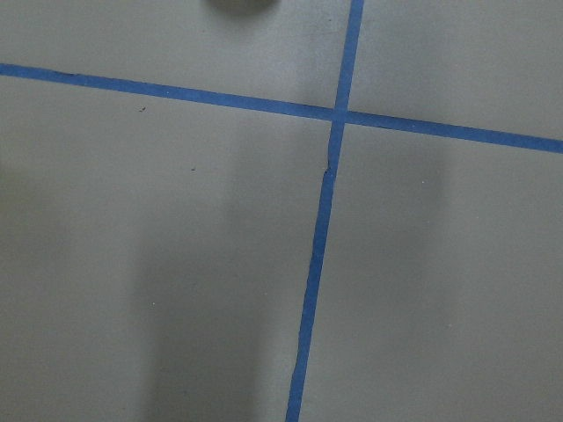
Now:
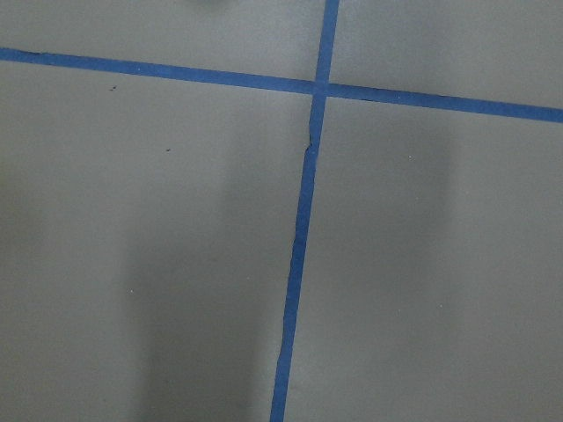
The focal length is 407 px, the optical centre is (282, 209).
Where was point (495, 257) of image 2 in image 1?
[503, 279]
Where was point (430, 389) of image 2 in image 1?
[438, 406]
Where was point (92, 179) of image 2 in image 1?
[119, 195]
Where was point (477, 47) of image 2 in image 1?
[487, 80]
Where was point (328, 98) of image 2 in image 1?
[346, 125]
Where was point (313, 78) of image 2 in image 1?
[333, 106]
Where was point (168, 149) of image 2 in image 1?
[193, 169]
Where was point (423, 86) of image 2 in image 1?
[436, 116]
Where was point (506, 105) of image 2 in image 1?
[514, 136]
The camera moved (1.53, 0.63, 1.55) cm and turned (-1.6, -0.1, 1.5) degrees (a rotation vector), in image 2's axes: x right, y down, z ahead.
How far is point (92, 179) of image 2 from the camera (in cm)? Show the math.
Match in image 1: (119, 195)
Lens distortion: small
Without the rotation = (119, 195) rotated by (1.6, 0.1, -1.5) degrees = (119, 188)
Parallax in x = 119 - 92 = 27 px
Pixels from centre = 119 - 282 = -163 px
Depth = (focal length × move right - pixels from centre × move ahead) / parallax = (407 × 1.53 - (-163) × 1.55) / 27 = (622.71 - (-252.65)) / 27 = 875.36 / 27 = 32.4 cm
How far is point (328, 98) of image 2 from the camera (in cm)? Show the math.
Match in image 1: (346, 125)
Lens distortion: small
Without the rotation = (346, 125) rotated by (1.6, 0.1, -1.5) degrees = (345, 111)
Parallax in x = 345 - 328 = 17 px
Pixels from centre = 345 - 282 = 63 px
Depth = (focal length × move right - pixels from centre × move ahead) / parallax = (407 × 1.53 - 63 × 1.55) / 17 = (622.71 - 97.65) / 17 = 525.06 / 17 = 30.9 cm
